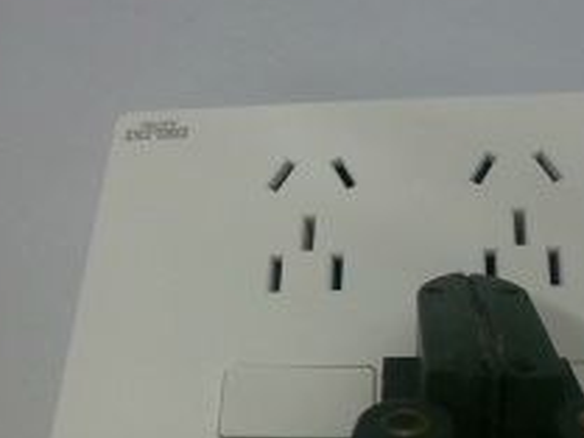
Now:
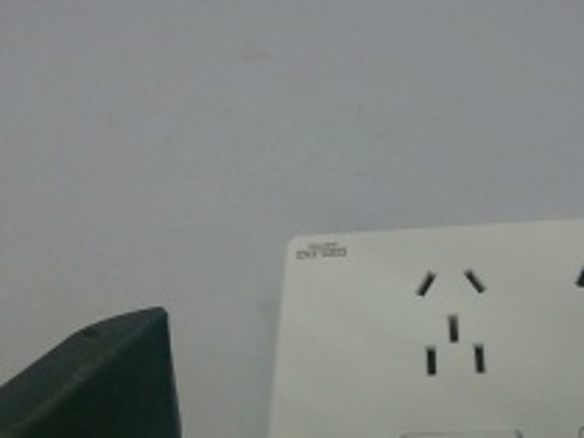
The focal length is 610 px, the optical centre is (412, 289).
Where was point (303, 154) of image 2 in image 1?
[174, 15]
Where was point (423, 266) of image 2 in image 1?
[281, 153]
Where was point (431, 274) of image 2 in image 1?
[290, 164]
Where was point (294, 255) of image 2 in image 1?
[123, 135]
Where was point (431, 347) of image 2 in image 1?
[278, 256]
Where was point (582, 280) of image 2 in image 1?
[480, 175]
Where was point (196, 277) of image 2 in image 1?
[32, 165]
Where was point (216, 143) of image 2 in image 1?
out of view
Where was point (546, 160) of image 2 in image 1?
[472, 27]
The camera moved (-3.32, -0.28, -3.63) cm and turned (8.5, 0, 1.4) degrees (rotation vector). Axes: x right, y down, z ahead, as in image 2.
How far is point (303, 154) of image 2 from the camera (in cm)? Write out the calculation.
Match in image 1: (174, 15)
Lens distortion: small
Without the rotation = (174, 15) rotated by (-8.5, 0, -1.4) degrees = (181, 123)
Shift in x = 181 - 303 = -122 px
Pixels from centre = 181 - 412 = -231 px
Depth = (focal length · move right - pixels from centre · move ahead) / shift = (610 · (-3.32) - (-231) · (-3.63)) / (-122) = (-2025.2 - 838.53) / (-122) = -2863.73 / (-122) = 23.5 cm
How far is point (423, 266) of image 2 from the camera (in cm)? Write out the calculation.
Match in image 1: (281, 153)
Lens distortion: small
Without the rotation = (281, 153) rotated by (-8.5, 0, -1.4) degrees = (282, 249)
Shift in x = 282 - 423 = -141 px
Pixels from centre = 282 - 412 = -130 px
Depth = (focal length · move right - pixels from centre · move ahead) / shift = (610 · (-3.32) - (-130) · (-3.63)) / (-141) = (-2025.2 - 471.9) / (-141) = -2497.1 / (-141) = 17.7 cm
